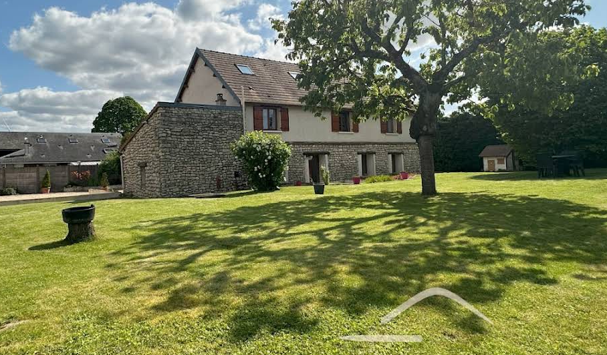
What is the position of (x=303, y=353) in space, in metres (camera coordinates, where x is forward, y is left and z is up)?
(2.94, 0.03, -1.26)

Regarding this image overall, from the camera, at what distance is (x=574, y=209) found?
9.30 metres

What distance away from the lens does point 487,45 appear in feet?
41.0

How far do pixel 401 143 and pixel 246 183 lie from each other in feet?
40.3

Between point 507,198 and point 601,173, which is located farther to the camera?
point 601,173

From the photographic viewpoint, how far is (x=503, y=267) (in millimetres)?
5005

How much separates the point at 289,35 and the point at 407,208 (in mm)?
7214

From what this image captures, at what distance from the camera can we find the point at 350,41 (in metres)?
12.9

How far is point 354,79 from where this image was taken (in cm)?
1403

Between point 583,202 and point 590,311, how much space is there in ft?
25.3

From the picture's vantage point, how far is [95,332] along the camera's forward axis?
3175 mm

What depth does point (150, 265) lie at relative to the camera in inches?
208

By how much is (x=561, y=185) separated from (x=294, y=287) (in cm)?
1369

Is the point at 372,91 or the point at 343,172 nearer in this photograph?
the point at 372,91

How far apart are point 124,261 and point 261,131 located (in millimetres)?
14525

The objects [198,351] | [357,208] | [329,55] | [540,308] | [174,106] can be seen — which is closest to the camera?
[198,351]

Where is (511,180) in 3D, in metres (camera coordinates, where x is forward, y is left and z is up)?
(18.26, -8.97, -0.02)

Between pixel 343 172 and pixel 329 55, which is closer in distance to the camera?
pixel 329 55

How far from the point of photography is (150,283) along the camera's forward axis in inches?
177

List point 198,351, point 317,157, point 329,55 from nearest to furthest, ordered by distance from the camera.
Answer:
1. point 198,351
2. point 329,55
3. point 317,157

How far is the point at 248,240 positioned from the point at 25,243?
4239 mm

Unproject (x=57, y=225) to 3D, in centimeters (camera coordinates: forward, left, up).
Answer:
(866, 584, -114)

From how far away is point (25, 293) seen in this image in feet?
13.4
